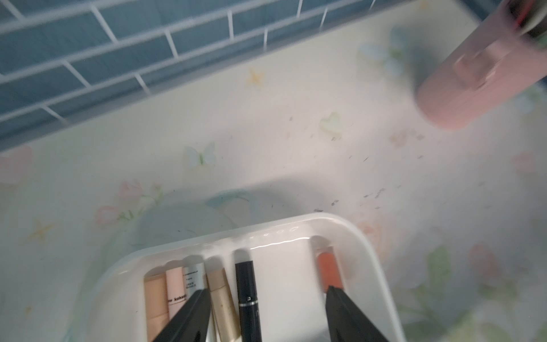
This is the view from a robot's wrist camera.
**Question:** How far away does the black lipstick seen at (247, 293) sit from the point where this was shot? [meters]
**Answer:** 0.191 meters.

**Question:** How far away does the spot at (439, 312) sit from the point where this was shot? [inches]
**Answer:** 8.5 inches.

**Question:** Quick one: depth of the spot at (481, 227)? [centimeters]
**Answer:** 24.5 centimeters.

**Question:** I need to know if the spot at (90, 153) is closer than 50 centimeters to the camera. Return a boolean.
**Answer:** True

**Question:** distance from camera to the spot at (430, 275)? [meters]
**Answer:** 0.225 meters.

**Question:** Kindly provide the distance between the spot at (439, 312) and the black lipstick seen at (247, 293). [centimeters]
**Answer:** 21.8 centimeters.

